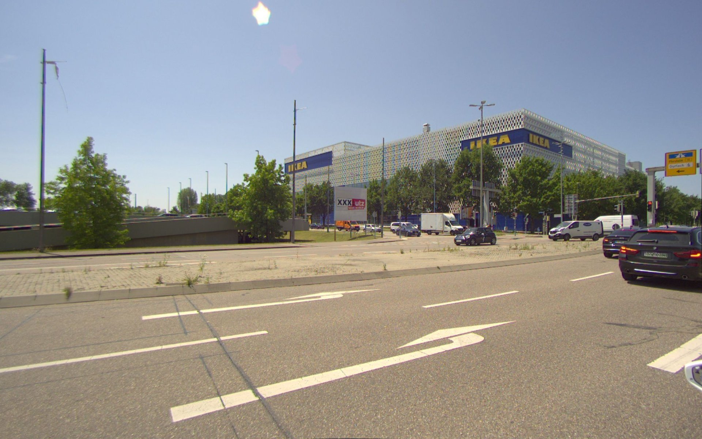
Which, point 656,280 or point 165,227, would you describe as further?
point 165,227

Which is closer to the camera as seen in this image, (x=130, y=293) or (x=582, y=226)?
(x=130, y=293)

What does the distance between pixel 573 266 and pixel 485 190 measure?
3409 centimetres

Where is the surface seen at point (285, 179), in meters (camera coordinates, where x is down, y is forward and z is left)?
(-4.01, 35.21, 6.65)

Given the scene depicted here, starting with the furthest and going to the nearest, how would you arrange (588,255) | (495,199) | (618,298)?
(495,199) → (588,255) → (618,298)

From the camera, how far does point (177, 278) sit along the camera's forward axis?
907cm

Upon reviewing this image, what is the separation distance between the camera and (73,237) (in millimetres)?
24819

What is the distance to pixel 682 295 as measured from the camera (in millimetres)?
7671

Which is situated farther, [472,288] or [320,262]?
[320,262]

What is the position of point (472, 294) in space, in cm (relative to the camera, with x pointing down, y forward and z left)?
(149, 773, -255)

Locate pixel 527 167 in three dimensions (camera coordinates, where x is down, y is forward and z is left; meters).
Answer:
(-10.38, 71.48, -34.50)

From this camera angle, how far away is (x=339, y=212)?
4608 cm

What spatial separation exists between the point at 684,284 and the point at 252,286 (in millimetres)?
10698

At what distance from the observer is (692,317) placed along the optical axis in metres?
5.95

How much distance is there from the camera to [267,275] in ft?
31.3

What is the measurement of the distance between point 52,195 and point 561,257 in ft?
101

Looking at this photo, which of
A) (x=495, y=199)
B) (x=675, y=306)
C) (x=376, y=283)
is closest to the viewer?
(x=675, y=306)

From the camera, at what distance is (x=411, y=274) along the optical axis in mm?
10699

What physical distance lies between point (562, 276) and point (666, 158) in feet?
86.8

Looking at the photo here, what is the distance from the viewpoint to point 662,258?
8.58 metres

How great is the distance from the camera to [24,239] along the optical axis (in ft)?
84.7

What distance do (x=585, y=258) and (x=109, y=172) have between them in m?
30.8

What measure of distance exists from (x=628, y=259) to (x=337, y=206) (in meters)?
38.0
